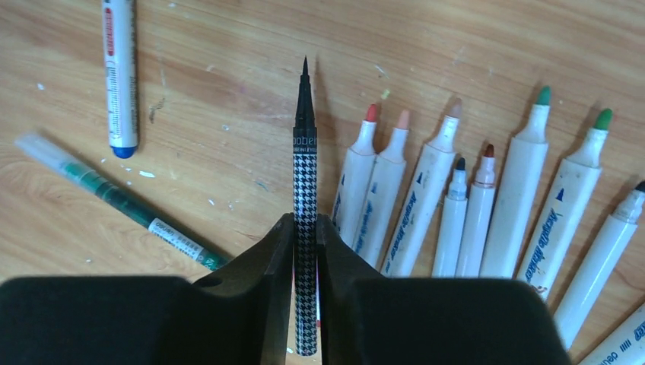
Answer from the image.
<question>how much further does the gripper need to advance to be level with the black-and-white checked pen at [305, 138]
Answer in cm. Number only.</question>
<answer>1.3</answer>
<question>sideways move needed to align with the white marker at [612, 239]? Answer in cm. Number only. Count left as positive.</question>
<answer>-12.1</answer>
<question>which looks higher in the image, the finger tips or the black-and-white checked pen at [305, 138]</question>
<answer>the black-and-white checked pen at [305, 138]</answer>
